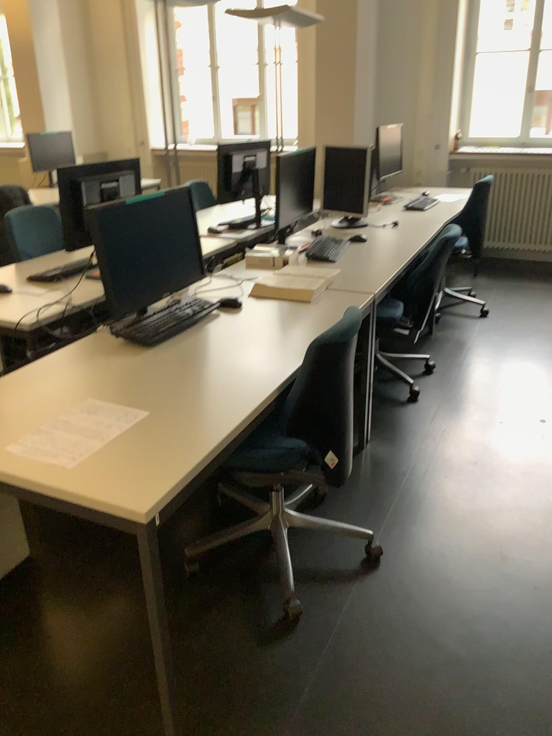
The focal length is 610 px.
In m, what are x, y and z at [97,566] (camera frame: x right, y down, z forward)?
(-0.62, 0.73, 2.16)

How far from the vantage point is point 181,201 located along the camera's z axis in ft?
7.42

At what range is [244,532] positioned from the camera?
2.13m

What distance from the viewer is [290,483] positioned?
1992 mm

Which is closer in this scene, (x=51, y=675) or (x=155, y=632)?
(x=155, y=632)

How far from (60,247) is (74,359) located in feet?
5.99

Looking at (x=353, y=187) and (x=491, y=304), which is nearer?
(x=353, y=187)

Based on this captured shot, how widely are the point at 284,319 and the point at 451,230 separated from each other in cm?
209

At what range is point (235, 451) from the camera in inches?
79.7

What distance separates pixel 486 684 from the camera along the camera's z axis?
5.50ft

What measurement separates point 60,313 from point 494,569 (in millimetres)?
1952

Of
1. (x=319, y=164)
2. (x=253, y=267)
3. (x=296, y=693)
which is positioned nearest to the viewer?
(x=296, y=693)

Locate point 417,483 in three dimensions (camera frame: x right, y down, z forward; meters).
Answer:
(0.60, 0.52, 2.59)

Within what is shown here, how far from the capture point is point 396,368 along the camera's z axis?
142 inches

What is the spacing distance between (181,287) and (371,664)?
4.69 ft

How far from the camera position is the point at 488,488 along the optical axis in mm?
2537

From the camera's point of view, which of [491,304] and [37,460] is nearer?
[37,460]

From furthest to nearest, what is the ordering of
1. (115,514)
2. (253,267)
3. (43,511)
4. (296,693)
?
(253,267)
(43,511)
(296,693)
(115,514)

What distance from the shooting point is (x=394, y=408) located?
10.6ft

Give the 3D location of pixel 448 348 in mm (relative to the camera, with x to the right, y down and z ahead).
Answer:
(1149, -80, 4051)

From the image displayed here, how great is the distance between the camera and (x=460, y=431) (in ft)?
9.82

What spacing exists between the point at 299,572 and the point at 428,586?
17.0 inches

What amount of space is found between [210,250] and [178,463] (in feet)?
7.93
